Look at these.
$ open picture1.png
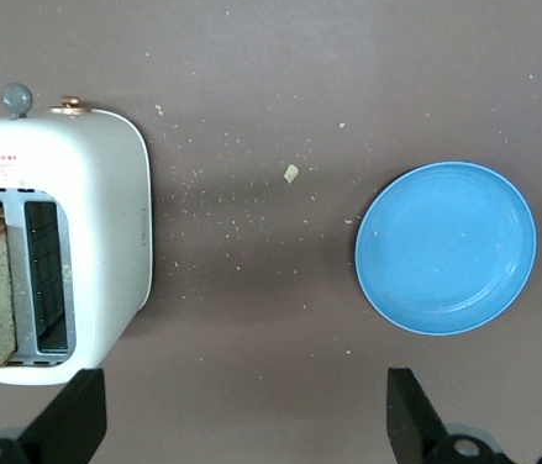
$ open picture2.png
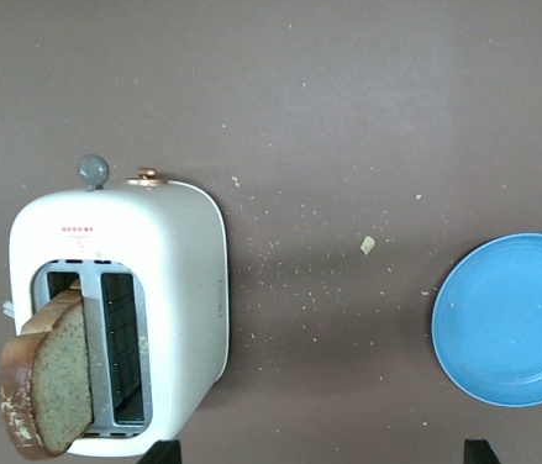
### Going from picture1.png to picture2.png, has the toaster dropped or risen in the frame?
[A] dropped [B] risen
A

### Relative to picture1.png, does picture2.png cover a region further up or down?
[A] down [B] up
B

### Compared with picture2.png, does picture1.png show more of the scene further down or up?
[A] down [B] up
A

